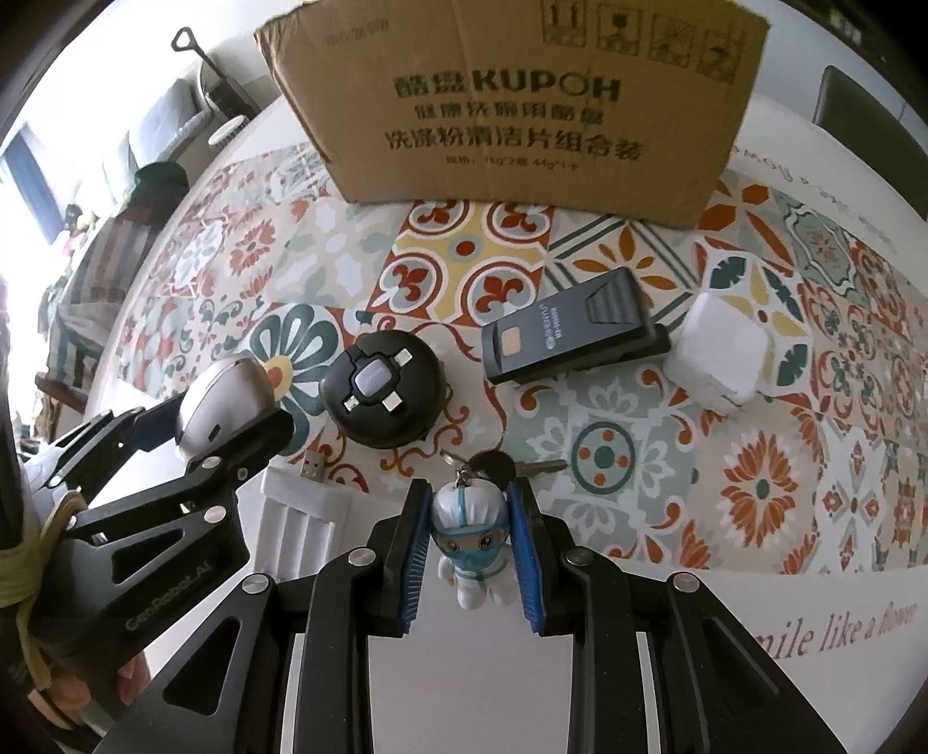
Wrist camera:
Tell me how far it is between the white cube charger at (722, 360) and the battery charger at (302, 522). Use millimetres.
207 millimetres

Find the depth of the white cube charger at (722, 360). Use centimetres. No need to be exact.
12 centimetres

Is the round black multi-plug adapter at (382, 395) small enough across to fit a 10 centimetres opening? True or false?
true

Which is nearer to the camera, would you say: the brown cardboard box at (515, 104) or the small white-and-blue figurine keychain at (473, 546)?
the small white-and-blue figurine keychain

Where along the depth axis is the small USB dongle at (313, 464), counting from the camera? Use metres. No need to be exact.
0.17 metres

